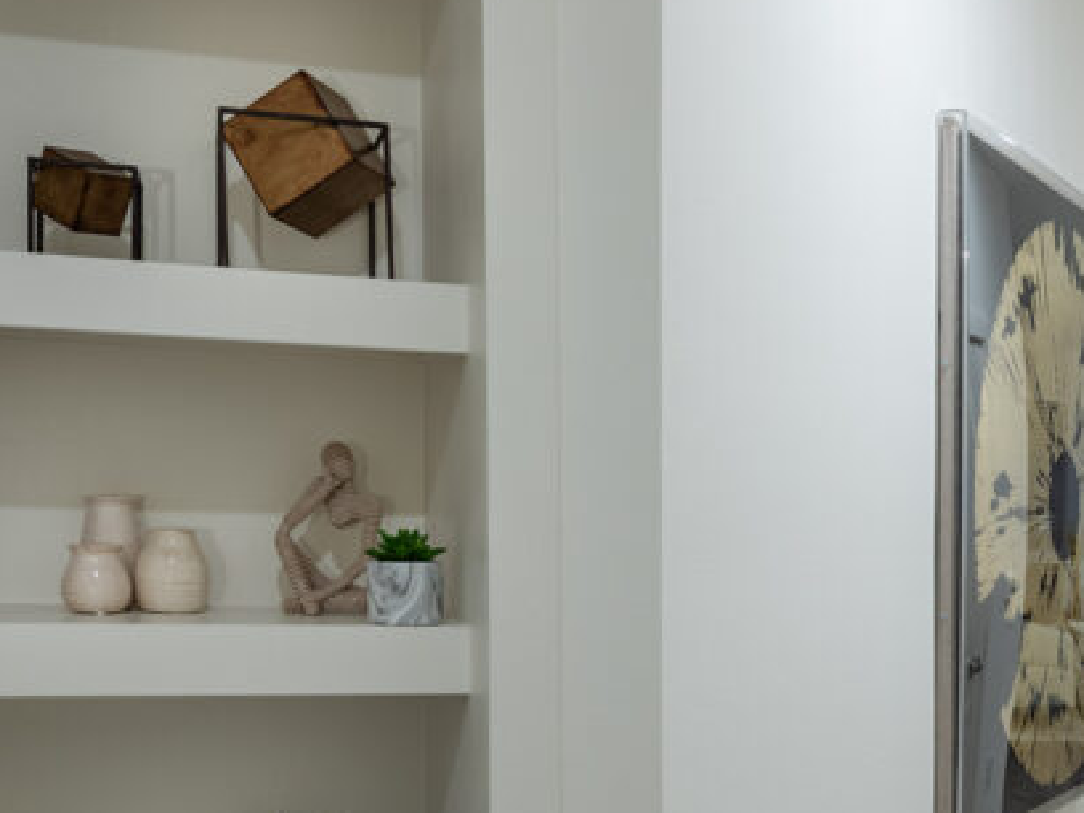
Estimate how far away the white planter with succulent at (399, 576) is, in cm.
218.2
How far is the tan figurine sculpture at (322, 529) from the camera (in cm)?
233.4
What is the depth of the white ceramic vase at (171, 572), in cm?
217.6
